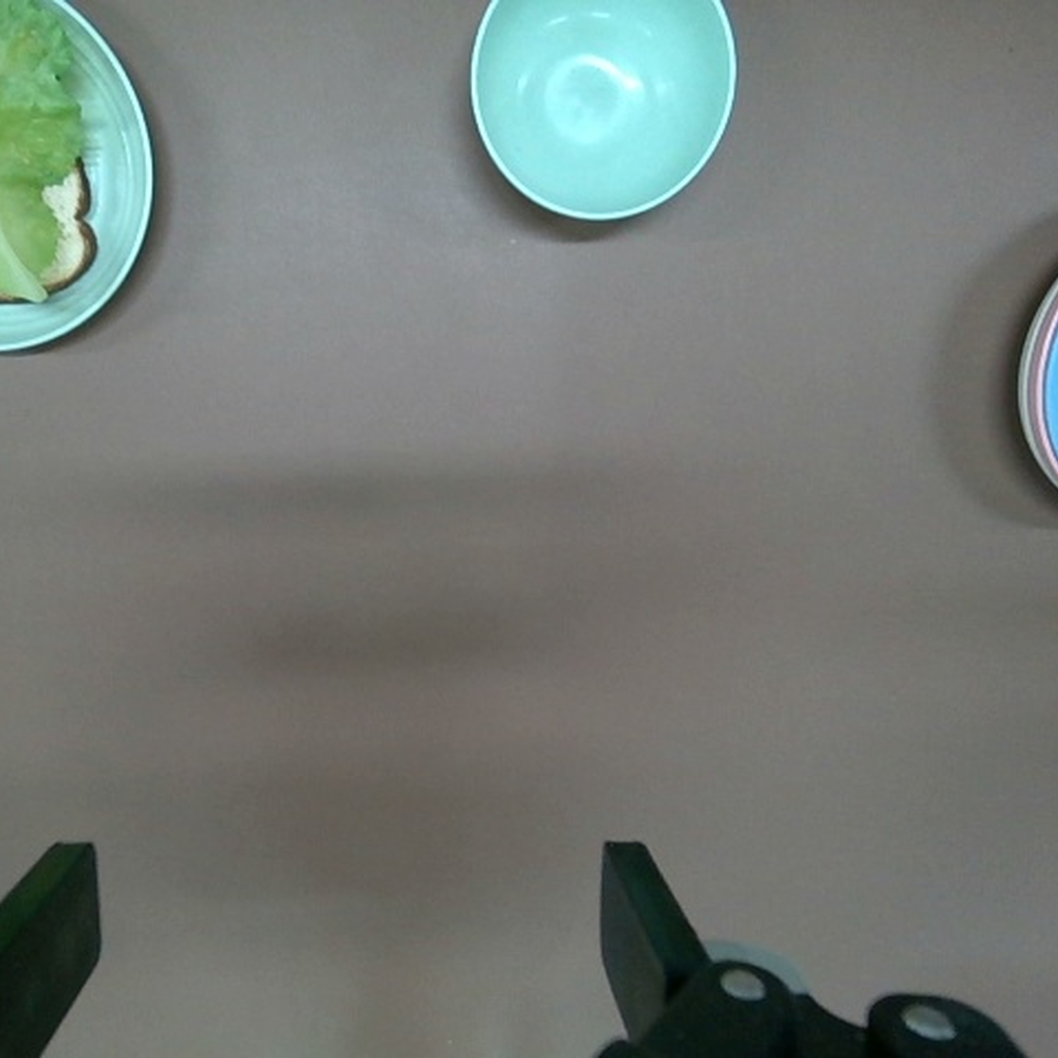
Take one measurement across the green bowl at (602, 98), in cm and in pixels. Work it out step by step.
Real span ≈ 13.2 cm
Opposite edges: (474, 110), (730, 110)
Apparent span = 730 − 474 = 256 px
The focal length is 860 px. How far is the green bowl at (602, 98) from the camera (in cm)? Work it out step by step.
Distance = focal length × real span / apparent span = 860 × 13.2 / 256 = 44.3 cm
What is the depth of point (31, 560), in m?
0.541
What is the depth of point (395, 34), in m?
0.472
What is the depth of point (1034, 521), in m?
0.542
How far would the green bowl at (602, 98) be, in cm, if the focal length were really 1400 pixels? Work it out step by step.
Distance = focal length × real span / apparent span = 1400 × 13.2 / 256 = 72.2 cm
